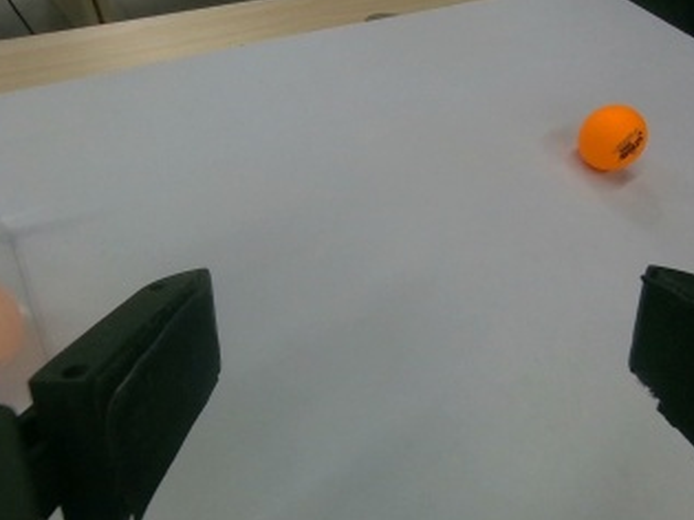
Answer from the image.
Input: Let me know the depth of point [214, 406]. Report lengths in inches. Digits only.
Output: 7.5
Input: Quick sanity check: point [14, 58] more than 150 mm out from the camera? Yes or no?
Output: yes
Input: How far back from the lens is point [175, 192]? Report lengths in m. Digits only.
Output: 0.257
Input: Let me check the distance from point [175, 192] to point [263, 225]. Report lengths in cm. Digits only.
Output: 5.1
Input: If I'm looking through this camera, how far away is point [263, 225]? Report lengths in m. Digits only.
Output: 0.249
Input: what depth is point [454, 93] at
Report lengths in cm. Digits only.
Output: 33.9
